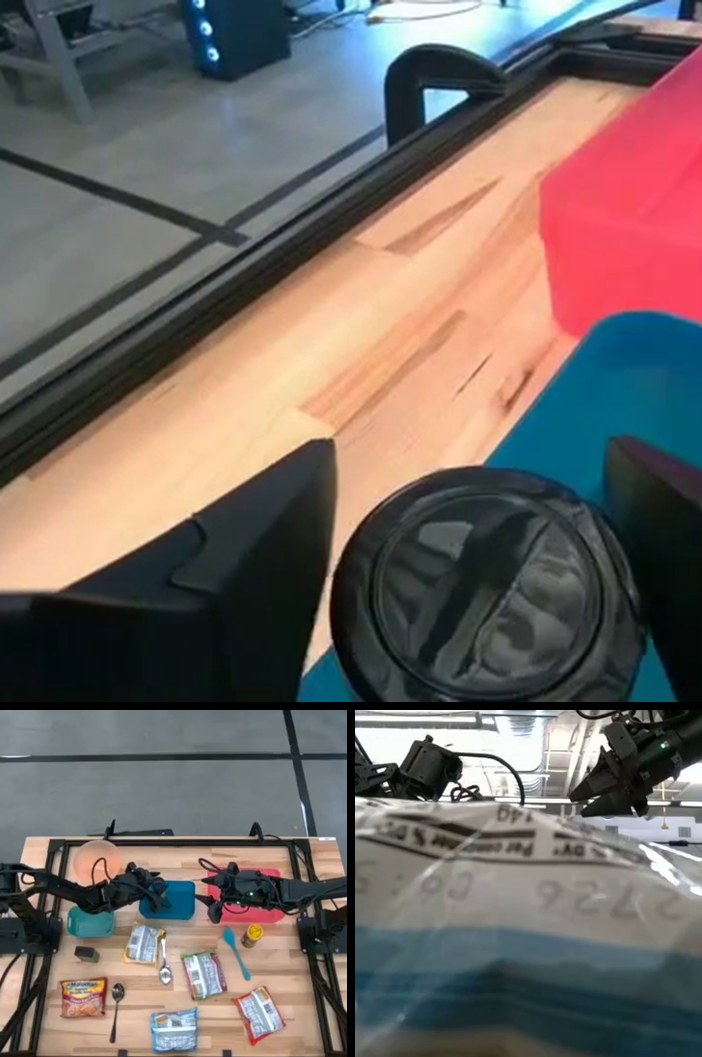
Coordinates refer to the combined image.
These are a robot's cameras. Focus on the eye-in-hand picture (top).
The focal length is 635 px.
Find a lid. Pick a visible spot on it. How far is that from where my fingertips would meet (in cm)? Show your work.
Where the fingertips would meet: at (482, 467), depth ≈ 11.0 cm
Lid: at (482, 593), depth ≈ 8.5 cm
Forward = object depth − fingertip depth = 8.5 − 11.0 = -2.5 cm
Right of the fingertips ≈ -0.2 cm
Down from the fingertips ≈ 1.3 cm
Total distance = √(forward² + right² + down²) = √((-2.5)² + (-0.2)² + 1.3²) = 2.8 cm
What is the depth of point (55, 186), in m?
2.439
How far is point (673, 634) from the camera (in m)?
0.085
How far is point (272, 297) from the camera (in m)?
0.327
